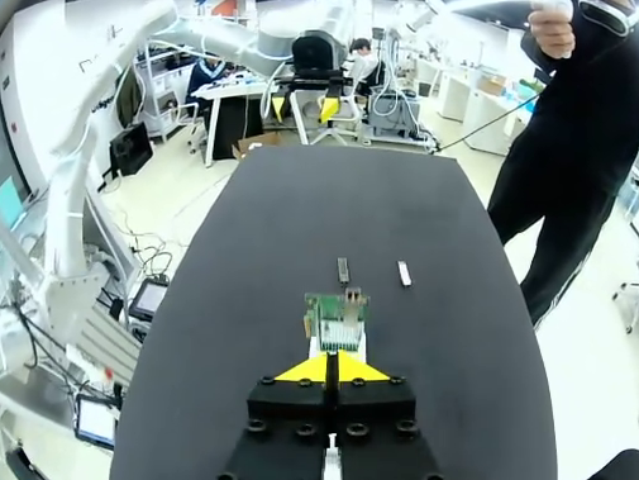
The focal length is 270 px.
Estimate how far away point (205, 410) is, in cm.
29.1
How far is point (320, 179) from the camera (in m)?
0.662
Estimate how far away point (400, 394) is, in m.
0.083
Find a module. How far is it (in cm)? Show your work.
Location: (335, 317)
Opposite edges: (304, 319), (365, 319)
Apparent size = 365 - 304 = 61 px
Real size ≈ 6.7 cm
Distance = focal length · real size / apparent size = 270 · 6.7 / 61 = 29.7 cm
